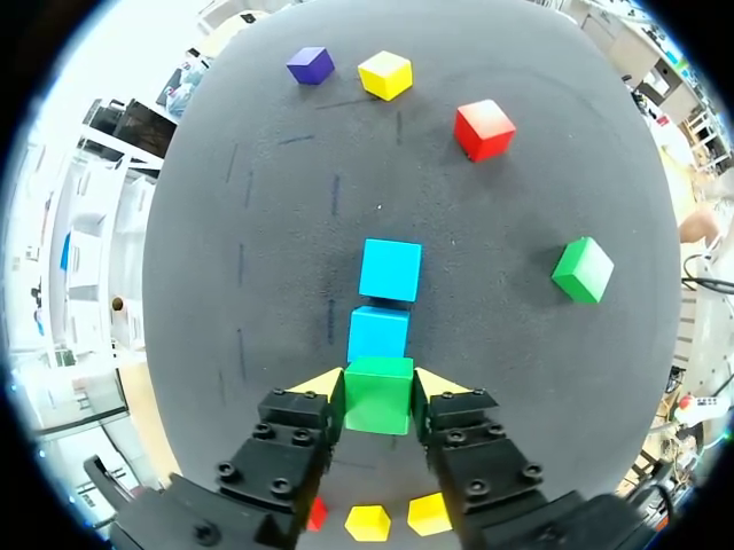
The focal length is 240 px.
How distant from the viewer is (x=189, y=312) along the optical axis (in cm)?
18.7

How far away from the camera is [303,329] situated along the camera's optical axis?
6.45 inches

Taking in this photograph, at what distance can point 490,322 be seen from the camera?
14.2 cm

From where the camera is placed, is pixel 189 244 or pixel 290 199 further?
pixel 189 244

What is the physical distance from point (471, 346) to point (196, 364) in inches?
9.98

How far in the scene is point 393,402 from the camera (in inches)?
3.69

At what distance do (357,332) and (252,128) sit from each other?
22.0 centimetres

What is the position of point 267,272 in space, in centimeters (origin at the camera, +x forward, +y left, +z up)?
(17.1, 8.4, 0.6)

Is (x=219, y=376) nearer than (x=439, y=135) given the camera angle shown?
No

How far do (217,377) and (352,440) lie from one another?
13.9 centimetres

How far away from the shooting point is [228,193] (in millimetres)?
183

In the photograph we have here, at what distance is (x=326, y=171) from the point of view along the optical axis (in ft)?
0.543

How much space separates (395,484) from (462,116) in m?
0.277

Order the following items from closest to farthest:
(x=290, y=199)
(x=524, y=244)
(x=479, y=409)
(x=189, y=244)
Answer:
(x=479, y=409) → (x=524, y=244) → (x=290, y=199) → (x=189, y=244)

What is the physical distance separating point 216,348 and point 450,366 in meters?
0.198

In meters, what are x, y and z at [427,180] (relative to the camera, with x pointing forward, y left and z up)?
(0.152, -0.033, 0.068)

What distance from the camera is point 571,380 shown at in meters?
0.127

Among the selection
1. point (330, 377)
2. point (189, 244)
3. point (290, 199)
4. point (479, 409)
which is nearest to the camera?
point (479, 409)

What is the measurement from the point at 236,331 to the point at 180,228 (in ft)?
0.464

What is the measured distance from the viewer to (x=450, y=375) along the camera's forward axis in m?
0.145

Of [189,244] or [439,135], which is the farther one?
[189,244]

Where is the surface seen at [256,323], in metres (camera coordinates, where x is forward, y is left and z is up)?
(0.171, 0.096, -0.034)

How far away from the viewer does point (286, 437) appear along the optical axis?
6.0cm
